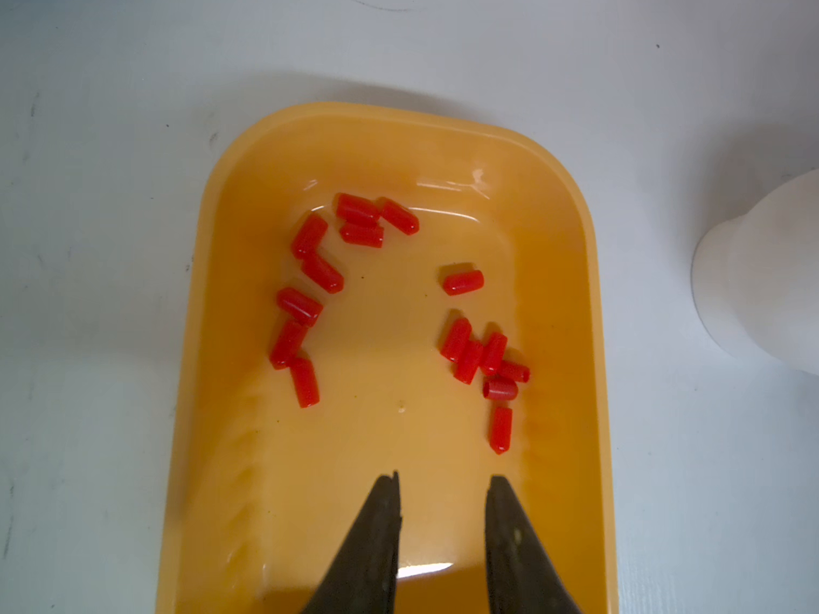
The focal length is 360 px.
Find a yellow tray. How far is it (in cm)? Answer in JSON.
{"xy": [277, 468], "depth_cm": 18.1}
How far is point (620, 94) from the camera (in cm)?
27.0
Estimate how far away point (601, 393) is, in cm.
16.2
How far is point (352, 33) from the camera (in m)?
0.227
